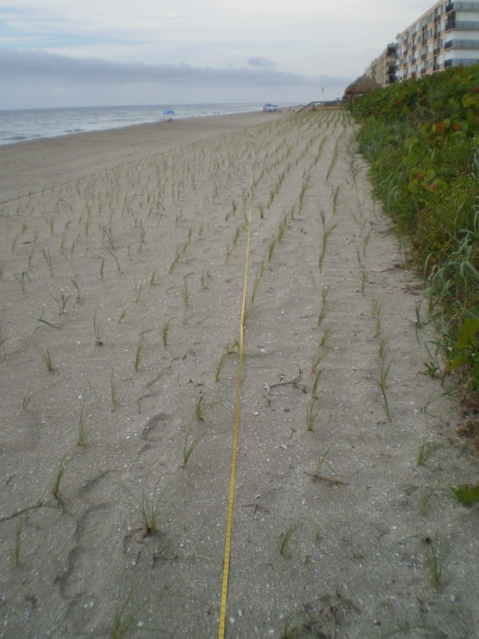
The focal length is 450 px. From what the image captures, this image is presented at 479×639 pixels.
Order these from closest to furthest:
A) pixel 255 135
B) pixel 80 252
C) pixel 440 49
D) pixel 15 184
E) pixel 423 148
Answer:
pixel 80 252 < pixel 423 148 < pixel 15 184 < pixel 255 135 < pixel 440 49

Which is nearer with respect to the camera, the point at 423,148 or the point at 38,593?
the point at 38,593

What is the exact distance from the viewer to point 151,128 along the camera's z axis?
27203 mm

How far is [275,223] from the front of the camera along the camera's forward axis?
5.19 m

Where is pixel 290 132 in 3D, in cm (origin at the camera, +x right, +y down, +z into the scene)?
(186, -682, 1636)

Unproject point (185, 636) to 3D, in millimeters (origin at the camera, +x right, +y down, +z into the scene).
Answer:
(-165, 962, 1357)

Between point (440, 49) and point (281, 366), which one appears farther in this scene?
point (440, 49)

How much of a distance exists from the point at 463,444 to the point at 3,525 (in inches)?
75.3

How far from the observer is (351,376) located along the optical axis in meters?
2.48

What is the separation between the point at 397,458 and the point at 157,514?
1.03m

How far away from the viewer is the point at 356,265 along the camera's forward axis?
3.91 meters

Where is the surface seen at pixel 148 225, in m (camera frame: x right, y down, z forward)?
(-1.11, -1.14, 5.45)

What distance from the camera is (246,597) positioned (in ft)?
4.77

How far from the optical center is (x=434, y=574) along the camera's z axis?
56.4 inches

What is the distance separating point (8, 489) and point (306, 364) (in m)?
1.61

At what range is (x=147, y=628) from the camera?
1.37 m

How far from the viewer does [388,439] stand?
2033mm

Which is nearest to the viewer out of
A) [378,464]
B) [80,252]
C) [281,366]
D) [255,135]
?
[378,464]

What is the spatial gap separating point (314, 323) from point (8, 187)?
26.5ft

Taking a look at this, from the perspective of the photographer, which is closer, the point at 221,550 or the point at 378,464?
the point at 221,550

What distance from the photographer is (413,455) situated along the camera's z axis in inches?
76.1

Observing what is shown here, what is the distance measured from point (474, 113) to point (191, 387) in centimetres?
509

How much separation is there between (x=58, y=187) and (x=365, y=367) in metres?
7.61
